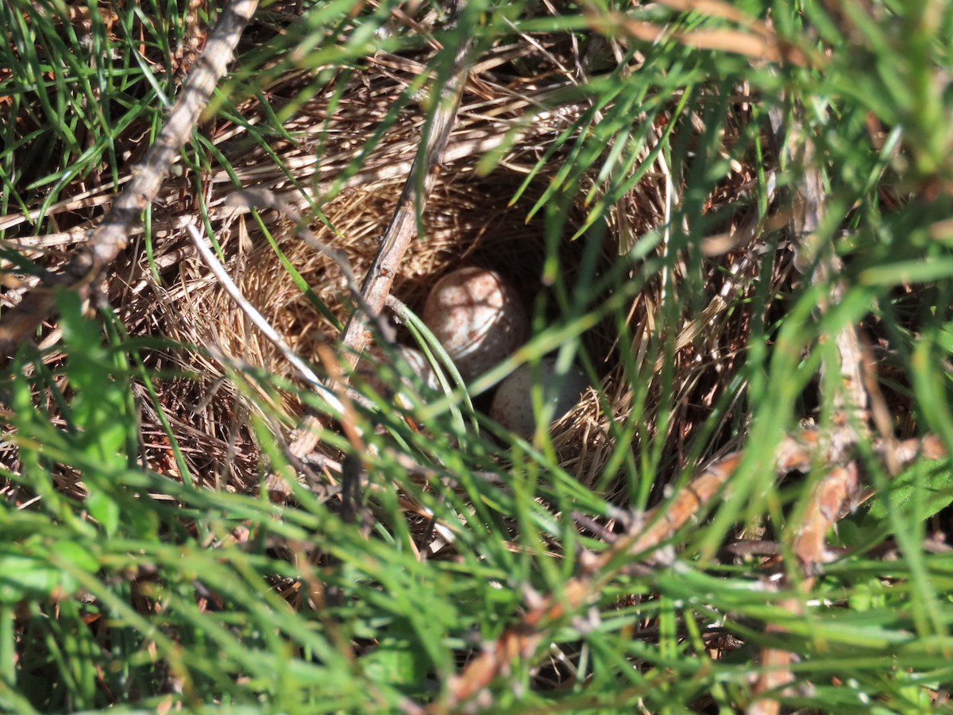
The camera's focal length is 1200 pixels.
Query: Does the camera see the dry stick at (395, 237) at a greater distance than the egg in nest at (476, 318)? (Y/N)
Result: N.
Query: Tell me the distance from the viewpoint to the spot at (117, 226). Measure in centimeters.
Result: 12.8
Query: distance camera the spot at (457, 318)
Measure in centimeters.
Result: 21.6
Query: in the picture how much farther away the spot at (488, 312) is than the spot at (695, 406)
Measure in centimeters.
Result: 4.5
